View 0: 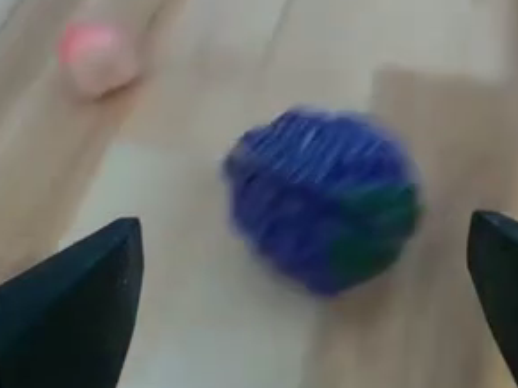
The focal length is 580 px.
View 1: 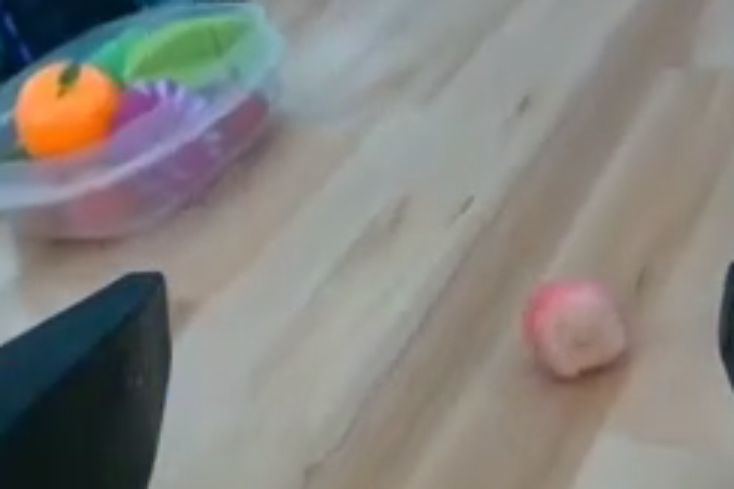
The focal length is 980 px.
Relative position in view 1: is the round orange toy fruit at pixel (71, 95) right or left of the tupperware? Left
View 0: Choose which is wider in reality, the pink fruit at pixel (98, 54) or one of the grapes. One of the grapes
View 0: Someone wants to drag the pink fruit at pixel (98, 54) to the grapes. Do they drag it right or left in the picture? Right
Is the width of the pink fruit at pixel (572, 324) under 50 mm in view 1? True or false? True
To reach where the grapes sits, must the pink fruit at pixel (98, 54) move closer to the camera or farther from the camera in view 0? Closer
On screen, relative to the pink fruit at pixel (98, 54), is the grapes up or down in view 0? Down
